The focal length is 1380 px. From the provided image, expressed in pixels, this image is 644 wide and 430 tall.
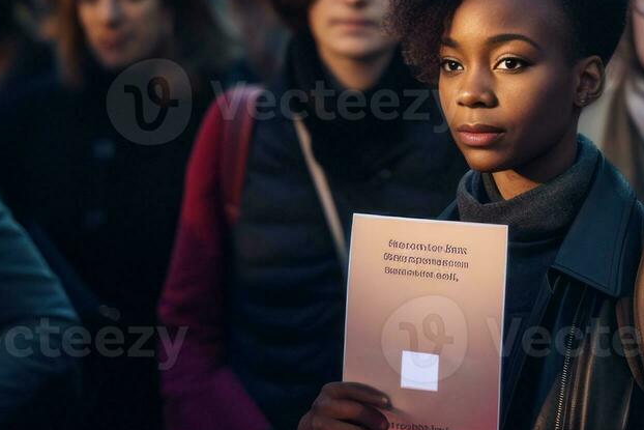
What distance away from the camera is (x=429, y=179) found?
385cm

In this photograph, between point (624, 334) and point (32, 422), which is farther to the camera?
point (32, 422)

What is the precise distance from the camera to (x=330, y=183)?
386 centimetres

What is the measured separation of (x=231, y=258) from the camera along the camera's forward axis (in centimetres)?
406

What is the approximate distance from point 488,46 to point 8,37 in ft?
13.7

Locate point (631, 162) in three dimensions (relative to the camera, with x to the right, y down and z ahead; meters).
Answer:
(0.90, -0.15, 3.97)

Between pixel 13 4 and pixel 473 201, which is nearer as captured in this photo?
pixel 473 201

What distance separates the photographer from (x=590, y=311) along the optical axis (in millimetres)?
2237

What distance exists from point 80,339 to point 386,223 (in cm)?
161

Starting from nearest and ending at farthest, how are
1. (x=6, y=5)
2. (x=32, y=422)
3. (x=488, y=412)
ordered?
(x=488, y=412) → (x=32, y=422) → (x=6, y=5)

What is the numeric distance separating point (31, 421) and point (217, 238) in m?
0.72

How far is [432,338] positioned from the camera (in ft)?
7.31

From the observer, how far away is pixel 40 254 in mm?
3789

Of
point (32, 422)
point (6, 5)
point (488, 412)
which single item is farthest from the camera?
point (6, 5)

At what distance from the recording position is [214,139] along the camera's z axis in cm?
410

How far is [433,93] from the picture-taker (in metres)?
4.02

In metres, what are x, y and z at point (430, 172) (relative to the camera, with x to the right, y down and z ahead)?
(0.30, -0.12, 3.86)

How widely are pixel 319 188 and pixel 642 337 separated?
179 cm

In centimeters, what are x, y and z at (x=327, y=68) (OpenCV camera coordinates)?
(2, -43, 409)

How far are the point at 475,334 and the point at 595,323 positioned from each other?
21 centimetres

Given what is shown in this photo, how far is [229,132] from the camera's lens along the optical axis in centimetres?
409

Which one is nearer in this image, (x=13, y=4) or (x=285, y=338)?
(x=285, y=338)

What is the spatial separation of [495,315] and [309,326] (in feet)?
5.61
